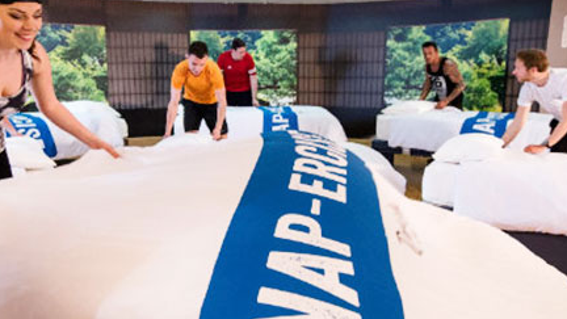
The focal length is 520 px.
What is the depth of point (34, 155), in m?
3.01
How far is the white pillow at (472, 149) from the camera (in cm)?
292.8
